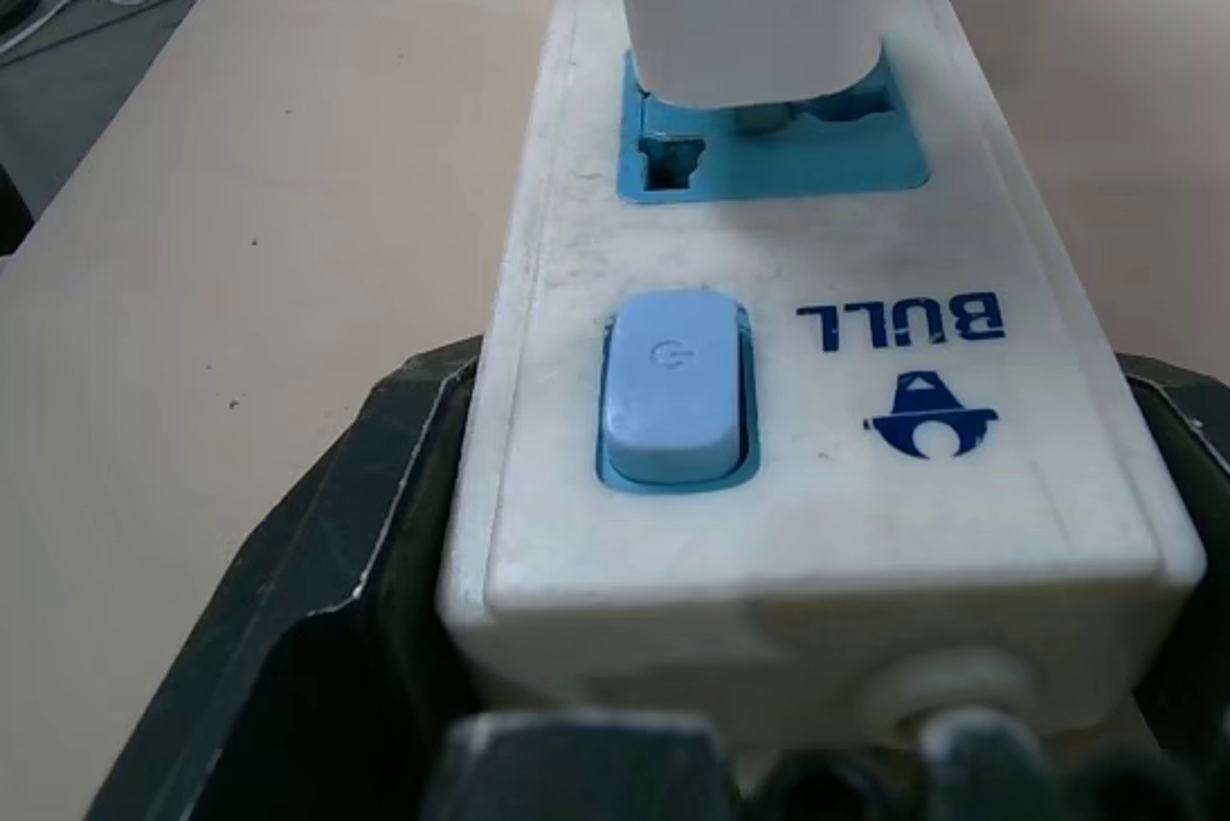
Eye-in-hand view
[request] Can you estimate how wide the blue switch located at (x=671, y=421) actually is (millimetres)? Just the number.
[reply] 10
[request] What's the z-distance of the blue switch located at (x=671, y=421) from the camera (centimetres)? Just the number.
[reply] 6.6
